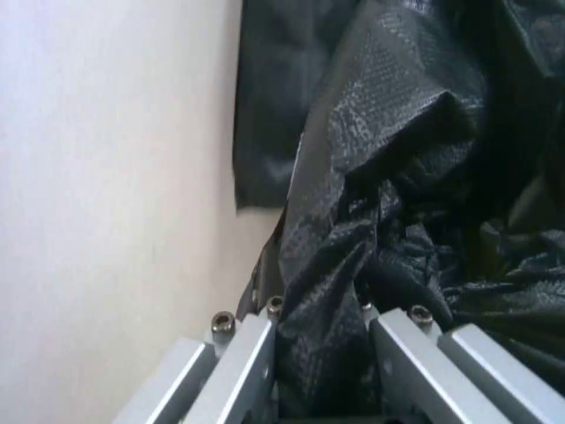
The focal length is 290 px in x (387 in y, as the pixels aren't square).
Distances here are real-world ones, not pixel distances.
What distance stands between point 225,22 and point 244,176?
0.134 metres

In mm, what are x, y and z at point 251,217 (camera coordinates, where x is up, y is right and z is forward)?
(-1, -43, 406)

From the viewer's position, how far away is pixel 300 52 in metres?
0.292

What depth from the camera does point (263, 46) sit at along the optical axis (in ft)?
0.913

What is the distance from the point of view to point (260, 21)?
0.271 m

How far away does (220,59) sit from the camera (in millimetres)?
329

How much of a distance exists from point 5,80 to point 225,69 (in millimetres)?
203

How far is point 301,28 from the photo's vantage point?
0.285m

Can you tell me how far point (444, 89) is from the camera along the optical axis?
0.380 ft

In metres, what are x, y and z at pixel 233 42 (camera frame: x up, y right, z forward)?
(0.152, -0.056, 0.329)

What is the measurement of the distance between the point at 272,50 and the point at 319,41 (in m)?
0.051

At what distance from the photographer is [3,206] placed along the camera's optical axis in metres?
0.272

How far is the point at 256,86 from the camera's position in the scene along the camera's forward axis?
28.7cm
